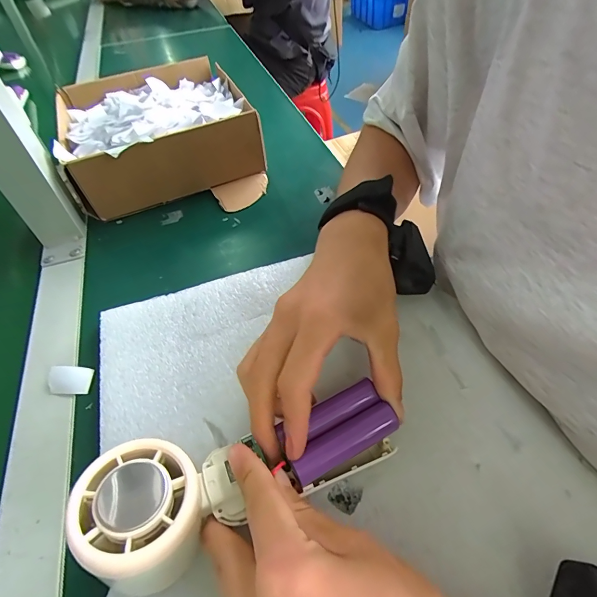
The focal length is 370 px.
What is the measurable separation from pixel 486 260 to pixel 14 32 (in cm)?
211.4

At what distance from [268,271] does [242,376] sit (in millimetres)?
131

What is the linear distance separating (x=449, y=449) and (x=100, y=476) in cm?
19.2

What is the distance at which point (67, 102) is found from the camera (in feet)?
1.548

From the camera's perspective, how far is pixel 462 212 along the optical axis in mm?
263

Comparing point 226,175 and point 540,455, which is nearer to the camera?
point 540,455

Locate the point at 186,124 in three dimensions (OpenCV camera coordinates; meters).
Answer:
(-0.121, -0.188, 0.404)

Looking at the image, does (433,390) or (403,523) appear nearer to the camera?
(403,523)

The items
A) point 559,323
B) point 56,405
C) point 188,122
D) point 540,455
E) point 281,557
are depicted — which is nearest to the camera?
point 281,557

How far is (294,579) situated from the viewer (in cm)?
12.8

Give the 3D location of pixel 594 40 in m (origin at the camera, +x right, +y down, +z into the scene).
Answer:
(0.127, -0.111, 0.161)

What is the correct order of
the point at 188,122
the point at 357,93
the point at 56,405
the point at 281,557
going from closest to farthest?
the point at 281,557 < the point at 56,405 < the point at 188,122 < the point at 357,93

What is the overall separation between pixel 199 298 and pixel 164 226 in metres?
0.130

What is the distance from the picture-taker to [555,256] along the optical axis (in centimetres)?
20.2

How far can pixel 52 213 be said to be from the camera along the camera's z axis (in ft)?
1.204

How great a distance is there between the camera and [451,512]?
8.07 inches

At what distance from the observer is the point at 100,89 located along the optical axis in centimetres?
48.3

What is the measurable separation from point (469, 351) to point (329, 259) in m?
0.124

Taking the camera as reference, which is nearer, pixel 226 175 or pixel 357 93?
pixel 226 175

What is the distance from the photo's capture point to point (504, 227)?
230mm

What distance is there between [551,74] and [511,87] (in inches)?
0.90

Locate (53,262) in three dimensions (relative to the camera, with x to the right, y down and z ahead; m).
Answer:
(-0.242, -0.036, 0.369)

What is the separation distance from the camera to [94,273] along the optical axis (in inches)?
14.19
